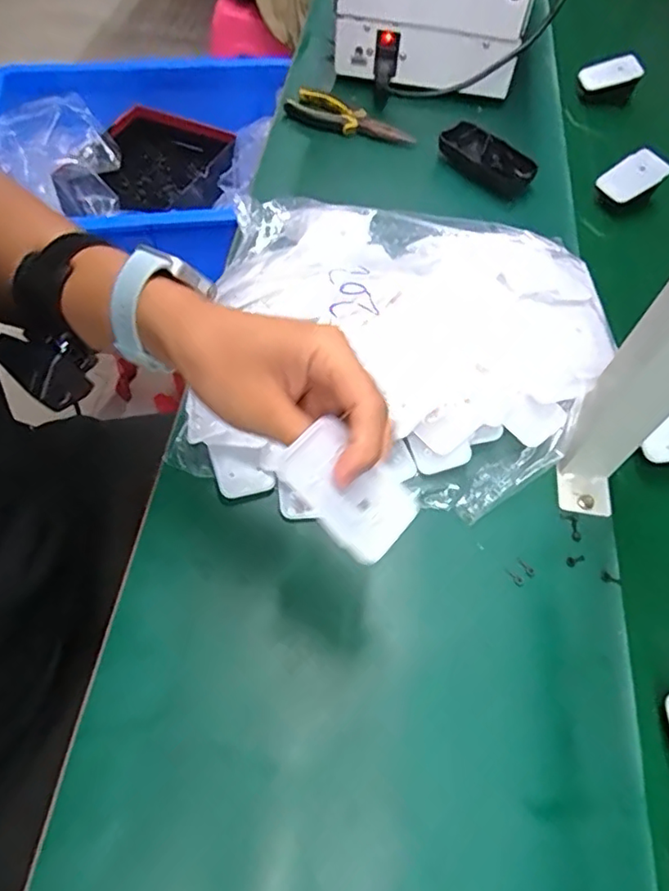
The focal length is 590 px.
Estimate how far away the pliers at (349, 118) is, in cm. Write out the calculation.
Opposite edges: (284, 101), (415, 141)
Real size parallel to the image plane ≈ 15.9 cm
Size in pixels = √((415 − 284)² + (141 − 101)²) = 137 px
Distance from the camera = focal length × real size / size in pixels = 590 × 15.9 / 137 = 68.5 cm
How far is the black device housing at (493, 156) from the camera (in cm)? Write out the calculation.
Opposite edges: (440, 134), (529, 185)
Real size parallel to the image plane ≈ 11.4 cm
Size in pixels = √((529 − 440)² + (185 − 134)²) = 103 px
Distance from the camera = focal length × real size / size in pixels = 590 × 11.4 / 103 = 65.3 cm
